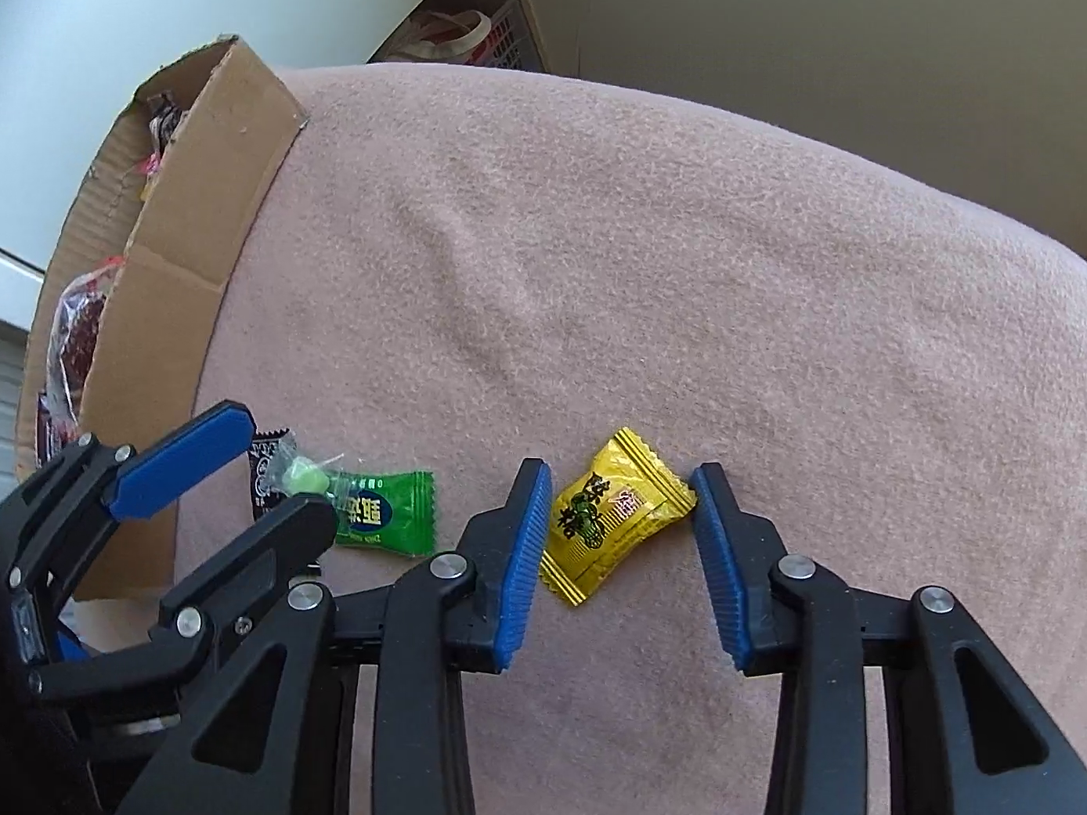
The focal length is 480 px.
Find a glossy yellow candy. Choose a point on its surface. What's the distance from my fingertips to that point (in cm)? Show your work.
Where the fingertips would meet: pixel (618, 485), depth ≈ 12.9 cm
Glossy yellow candy: pixel (613, 517), depth ≈ 11.6 cm
Ahead = object depth - fingertip depth = 11.6 - 12.9 = -1.3 cm
Right of the fingertips ≈ -0.1 cm
Down from the fingertips ≈ 0.5 cm
Straight-line distance = √(ahead² + right² + down²) = √((-1.3)² + (-0.1)² + 0.5²) = 1.4 cm
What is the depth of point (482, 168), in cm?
15.7
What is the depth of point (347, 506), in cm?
12.7
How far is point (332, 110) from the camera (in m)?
0.182
